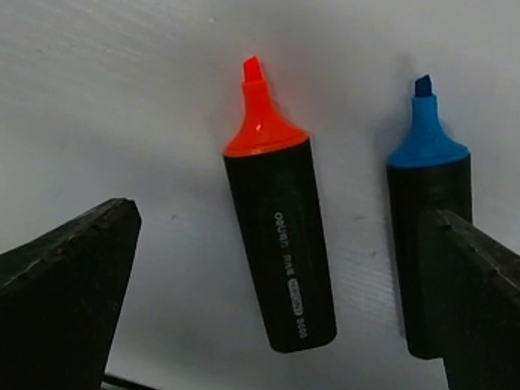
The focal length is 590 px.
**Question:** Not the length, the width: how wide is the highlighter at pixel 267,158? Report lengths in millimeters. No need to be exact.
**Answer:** 26 mm

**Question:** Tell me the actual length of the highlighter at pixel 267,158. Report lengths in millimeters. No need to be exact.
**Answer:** 100 mm

